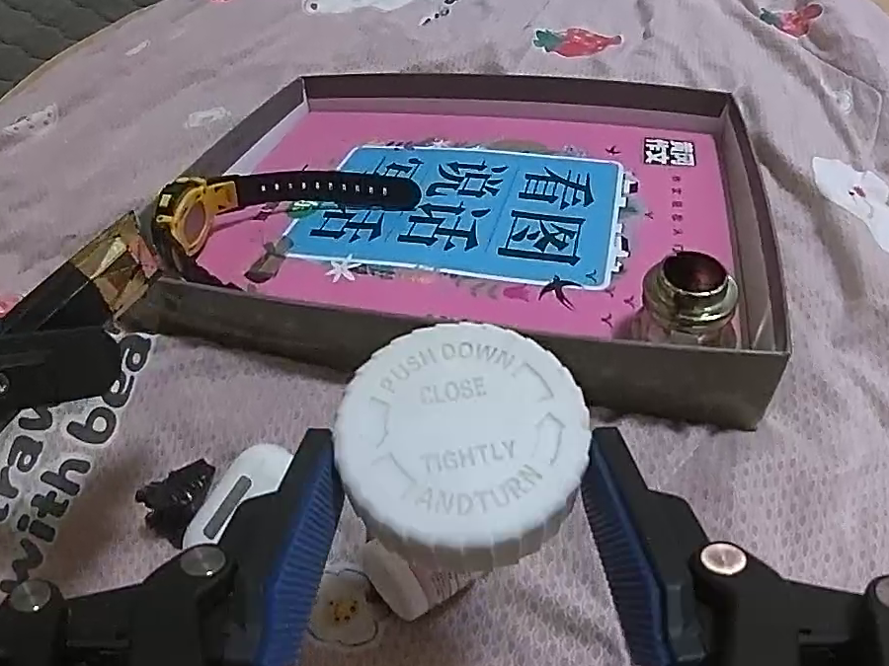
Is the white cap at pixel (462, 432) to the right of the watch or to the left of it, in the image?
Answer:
right
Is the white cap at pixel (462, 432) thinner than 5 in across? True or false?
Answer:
true
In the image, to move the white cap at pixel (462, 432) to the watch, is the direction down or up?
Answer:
up
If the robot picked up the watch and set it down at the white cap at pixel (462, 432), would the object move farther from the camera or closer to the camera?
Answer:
closer
